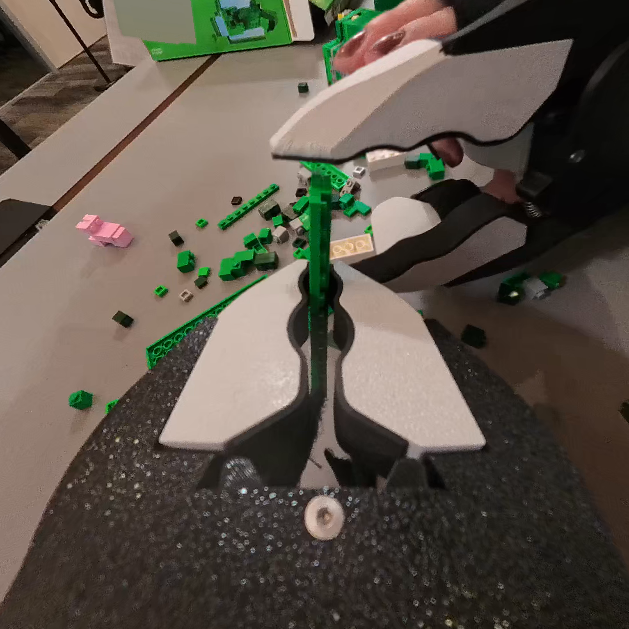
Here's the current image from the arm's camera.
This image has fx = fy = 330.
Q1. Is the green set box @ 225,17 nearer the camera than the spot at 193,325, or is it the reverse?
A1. The spot at 193,325

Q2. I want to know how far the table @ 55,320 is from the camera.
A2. 0.272 m

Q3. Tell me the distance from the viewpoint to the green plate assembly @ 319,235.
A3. 0.094 m

